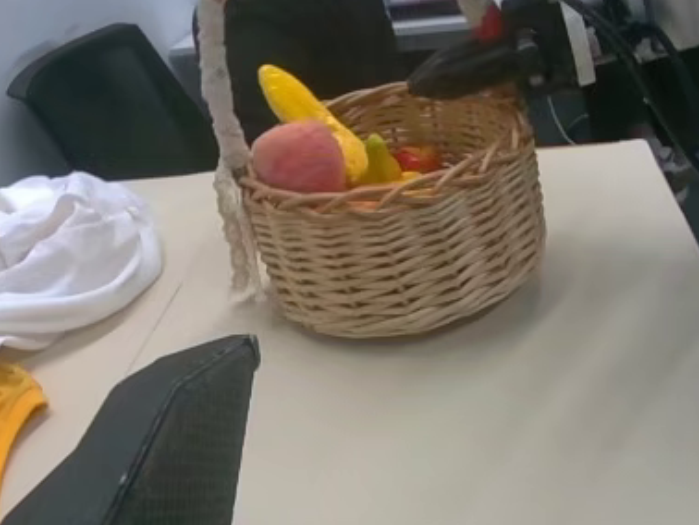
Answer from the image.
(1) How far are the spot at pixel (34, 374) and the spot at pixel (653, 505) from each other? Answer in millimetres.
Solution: 409 millimetres
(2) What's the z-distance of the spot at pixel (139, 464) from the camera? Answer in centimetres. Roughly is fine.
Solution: 7 centimetres
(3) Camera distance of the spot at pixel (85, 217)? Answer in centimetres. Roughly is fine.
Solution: 59 centimetres
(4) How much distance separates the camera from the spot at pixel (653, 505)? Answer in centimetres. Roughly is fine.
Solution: 32 centimetres
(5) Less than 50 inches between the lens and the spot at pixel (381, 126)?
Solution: yes
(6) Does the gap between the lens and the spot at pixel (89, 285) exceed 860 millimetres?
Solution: no
